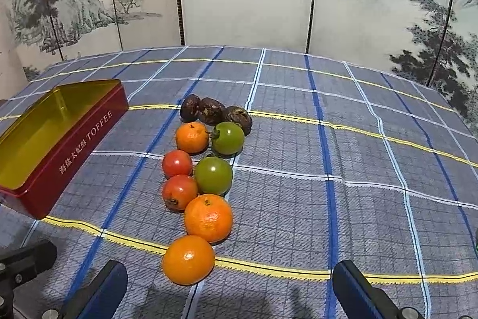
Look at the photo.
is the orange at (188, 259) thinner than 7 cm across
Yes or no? Yes.
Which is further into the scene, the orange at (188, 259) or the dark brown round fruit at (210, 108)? The dark brown round fruit.
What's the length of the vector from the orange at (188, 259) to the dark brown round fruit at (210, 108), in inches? Approx. 7.8 in.
